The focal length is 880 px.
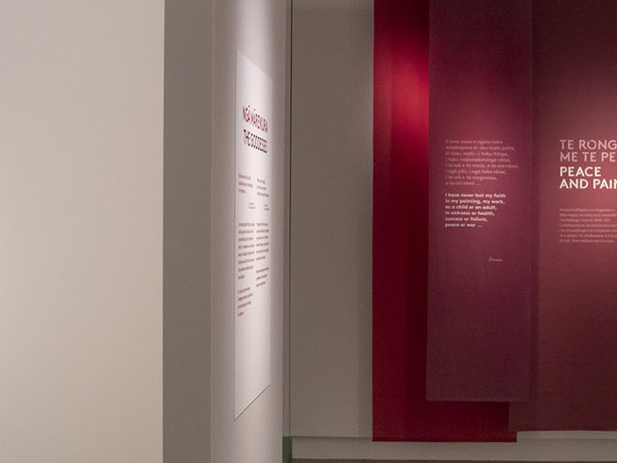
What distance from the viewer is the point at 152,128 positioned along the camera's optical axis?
274cm

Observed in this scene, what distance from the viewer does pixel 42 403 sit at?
9.15 ft

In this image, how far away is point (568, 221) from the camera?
6.83m

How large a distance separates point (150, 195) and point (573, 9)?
5118 millimetres

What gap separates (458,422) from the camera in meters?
6.98

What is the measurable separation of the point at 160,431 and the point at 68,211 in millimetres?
725

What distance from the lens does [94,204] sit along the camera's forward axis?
2.76 meters

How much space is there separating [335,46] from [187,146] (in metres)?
5.02

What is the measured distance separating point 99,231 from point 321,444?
493cm

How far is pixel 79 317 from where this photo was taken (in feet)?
9.09

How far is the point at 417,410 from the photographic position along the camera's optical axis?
705 centimetres

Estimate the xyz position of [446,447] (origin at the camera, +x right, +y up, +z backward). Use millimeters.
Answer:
(1137, -1772, -7143)

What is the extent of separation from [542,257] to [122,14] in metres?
4.86

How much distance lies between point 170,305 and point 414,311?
480 centimetres

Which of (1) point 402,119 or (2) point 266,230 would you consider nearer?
(2) point 266,230

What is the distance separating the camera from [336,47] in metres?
7.23

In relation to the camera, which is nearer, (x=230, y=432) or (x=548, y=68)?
(x=230, y=432)

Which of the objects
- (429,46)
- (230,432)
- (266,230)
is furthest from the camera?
(429,46)

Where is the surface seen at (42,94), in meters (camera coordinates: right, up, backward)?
(-0.80, 0.42, -2.78)

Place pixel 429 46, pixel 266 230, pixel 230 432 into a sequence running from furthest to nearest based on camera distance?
pixel 429 46, pixel 266 230, pixel 230 432

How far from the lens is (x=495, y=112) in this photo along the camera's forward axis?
654 cm

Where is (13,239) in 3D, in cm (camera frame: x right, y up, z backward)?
(-88, -2, -279)

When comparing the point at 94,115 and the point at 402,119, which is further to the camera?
the point at 402,119
